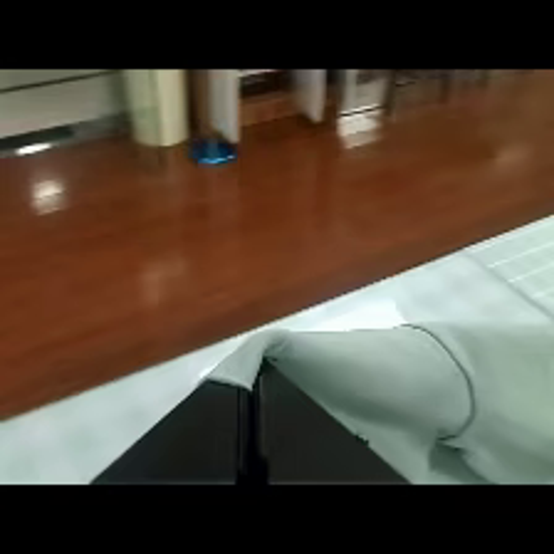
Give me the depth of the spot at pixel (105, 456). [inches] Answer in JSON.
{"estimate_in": 30.4}
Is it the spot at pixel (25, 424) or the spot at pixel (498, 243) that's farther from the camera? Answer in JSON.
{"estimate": "spot at pixel (498, 243)"}
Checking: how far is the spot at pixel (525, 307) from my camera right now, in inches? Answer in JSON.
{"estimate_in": 40.8}
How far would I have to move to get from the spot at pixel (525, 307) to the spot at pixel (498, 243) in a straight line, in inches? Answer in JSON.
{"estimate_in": 7.4}
